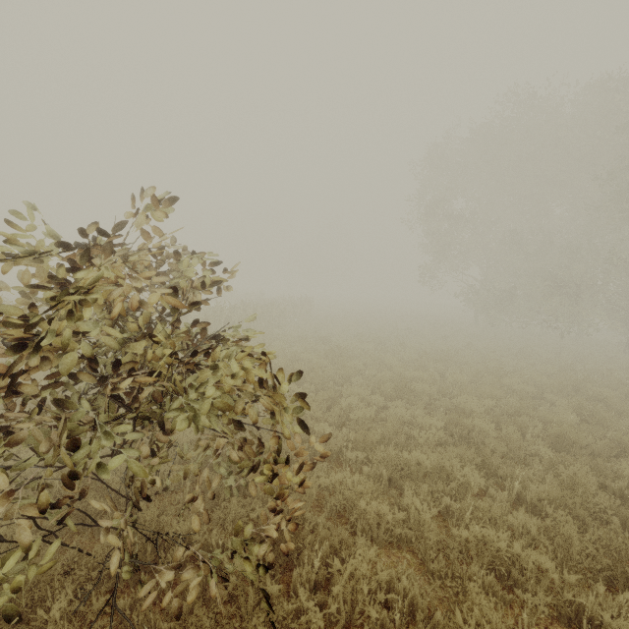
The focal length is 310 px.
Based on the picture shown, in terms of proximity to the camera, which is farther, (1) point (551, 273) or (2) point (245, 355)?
(1) point (551, 273)

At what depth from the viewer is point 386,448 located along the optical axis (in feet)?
19.1

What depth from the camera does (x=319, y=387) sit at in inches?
368

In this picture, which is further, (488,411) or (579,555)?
(488,411)

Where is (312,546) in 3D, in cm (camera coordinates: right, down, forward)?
(-3, 268, 363)

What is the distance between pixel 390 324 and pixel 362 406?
17396 millimetres

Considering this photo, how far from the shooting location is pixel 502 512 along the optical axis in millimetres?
4527

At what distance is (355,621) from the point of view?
3.09 meters

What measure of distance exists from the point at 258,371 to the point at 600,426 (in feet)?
31.2

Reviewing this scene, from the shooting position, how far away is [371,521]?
13.0 ft

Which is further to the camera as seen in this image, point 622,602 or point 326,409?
point 326,409

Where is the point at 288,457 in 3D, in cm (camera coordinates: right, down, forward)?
(-23, 128, 282)

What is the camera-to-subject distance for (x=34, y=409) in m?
2.59

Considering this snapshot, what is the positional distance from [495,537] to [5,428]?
5.09m

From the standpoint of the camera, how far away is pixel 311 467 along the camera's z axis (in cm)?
362

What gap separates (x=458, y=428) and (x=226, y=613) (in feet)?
18.7

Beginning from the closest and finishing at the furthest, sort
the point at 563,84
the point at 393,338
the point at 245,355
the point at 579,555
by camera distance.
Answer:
1. the point at 245,355
2. the point at 579,555
3. the point at 393,338
4. the point at 563,84

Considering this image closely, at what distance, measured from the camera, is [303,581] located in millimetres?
3350

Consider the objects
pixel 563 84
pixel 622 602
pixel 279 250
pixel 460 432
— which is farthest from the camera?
pixel 279 250

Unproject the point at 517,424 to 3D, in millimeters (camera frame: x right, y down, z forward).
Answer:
(4633, 2502, 7180)

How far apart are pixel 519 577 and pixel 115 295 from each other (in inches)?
203

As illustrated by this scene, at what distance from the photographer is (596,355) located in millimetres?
17047

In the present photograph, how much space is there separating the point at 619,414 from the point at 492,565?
8438mm
